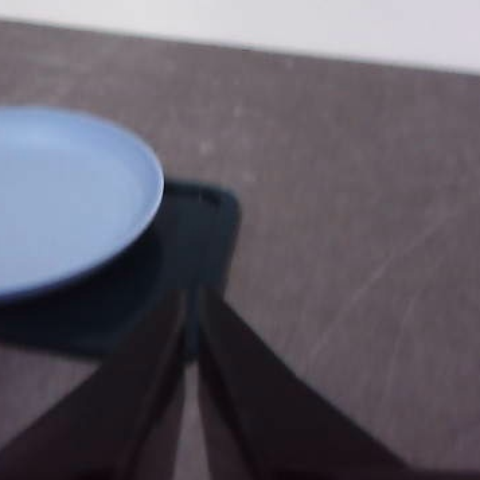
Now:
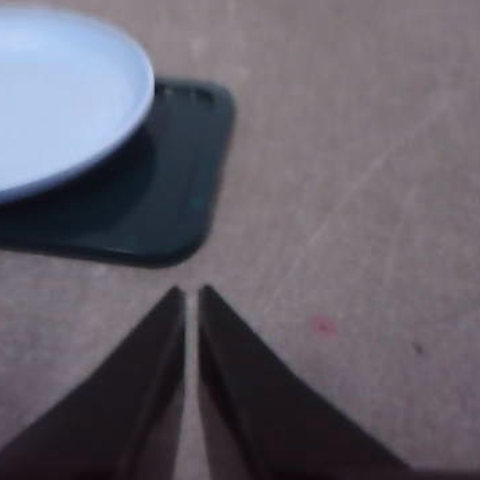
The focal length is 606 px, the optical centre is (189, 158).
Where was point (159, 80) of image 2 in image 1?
[168, 182]
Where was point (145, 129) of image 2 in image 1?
[154, 229]
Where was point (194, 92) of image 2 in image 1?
[201, 194]
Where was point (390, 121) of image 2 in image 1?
[389, 231]
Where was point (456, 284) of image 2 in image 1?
[454, 403]
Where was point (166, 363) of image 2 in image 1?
on the gripper
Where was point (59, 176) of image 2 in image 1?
[71, 277]
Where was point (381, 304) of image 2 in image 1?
[380, 421]
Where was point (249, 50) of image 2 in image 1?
[254, 154]
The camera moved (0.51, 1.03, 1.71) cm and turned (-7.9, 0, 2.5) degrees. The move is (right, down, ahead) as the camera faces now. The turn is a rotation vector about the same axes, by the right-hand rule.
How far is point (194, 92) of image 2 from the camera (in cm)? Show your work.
In image 1: (201, 194)
Lens distortion: small
Corrected for the turn = (201, 194) rotated by (7.9, 0, -2.5) degrees = (201, 110)
Shift in y = 110 - 92 = 18 px
Pixels from centre = 110 - 158 = -48 px
Depth = (focal length * move down - pixels from centre * move ahead) / shift = (606 * 1.03 - (-48) * 1.71) / 18 = (624.18 - (-82.08)) / 18 = 706.26 / 18 = 39.2 cm
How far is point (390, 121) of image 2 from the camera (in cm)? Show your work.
In image 1: (389, 231)
Lens distortion: small
Corrected for the turn = (389, 231) rotated by (7.9, 0, -2.5) degrees = (389, 138)
Shift in y = 138 - 121 = 17 px
Pixels from centre = 138 - 158 = -20 px
Depth = (focal length * move down - pixels from centre * move ahead) / shift = (606 * 1.03 - (-20) * 1.71) / 17 = (624.18 - (-34.2)) / 17 = 658.38 / 17 = 38.7 cm
